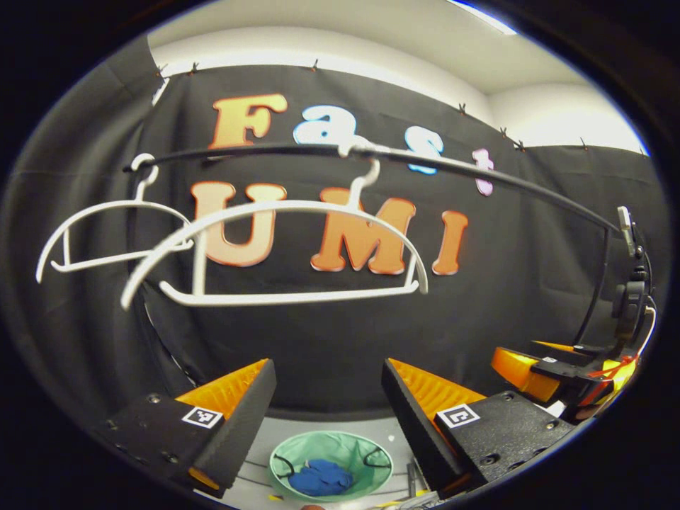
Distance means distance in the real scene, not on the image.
Pixel [478, 252] and pixel [401, 129]: distance?
547 mm

Point to the black cloth wall.
[304, 339]

What's the distance from my viewpoint to pixel [444, 231]?
678 mm

